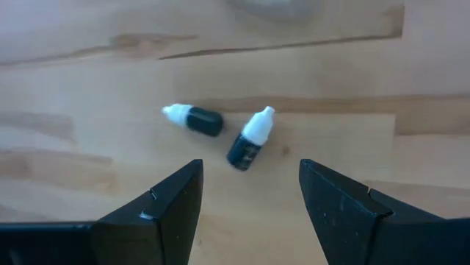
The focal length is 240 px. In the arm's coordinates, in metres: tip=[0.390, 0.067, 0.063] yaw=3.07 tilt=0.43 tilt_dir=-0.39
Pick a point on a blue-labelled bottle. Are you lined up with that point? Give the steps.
Blue-labelled bottle: pixel (250, 140)
Going straight down, the gripper lands at: (288, 138)
Error right in the image ≈ -0.022 m
Error up in the image ≈ 0.000 m
Image right, in the arm's axes = (cos(yaw), sin(yaw)) = (cos(3.07), sin(3.07)) = (-0.997, 0.072)
Image up, in the arm's axes = (-sin(yaw), cos(yaw)) = (-0.072, -0.997)
Move = error right × image right + error up × image up = -0.022 × (-0.997, 0.072) + 0.000 × (-0.072, -0.997) = (0.022, -0.002) m
Goal = tip + move = (0.390, 0.067) + (0.022, -0.002) = (0.412, 0.065) m
Length of the move = √(0.022² + (-0.002)²) = 0.022 m
Lined up (within 0.02 m)? 0.022 ≥ 0.02, so no
